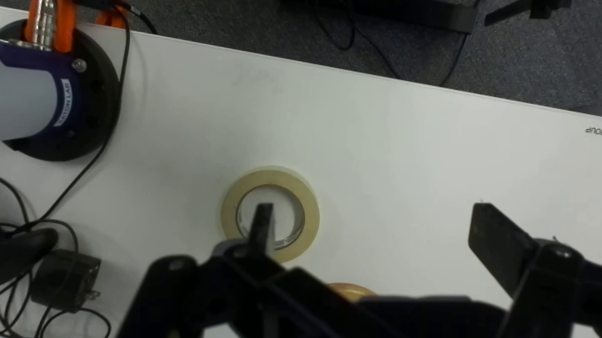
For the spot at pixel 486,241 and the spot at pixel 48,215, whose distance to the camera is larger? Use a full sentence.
As for the spot at pixel 486,241 and the spot at pixel 48,215, the farther away is the spot at pixel 48,215.
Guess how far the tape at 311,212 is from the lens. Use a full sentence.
From the viewpoint of this photo, the tape at 311,212 is 17.1 inches away.
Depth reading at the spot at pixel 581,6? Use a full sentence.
Relative to the camera, the spot at pixel 581,6 sits at a depth of 40.9 inches.
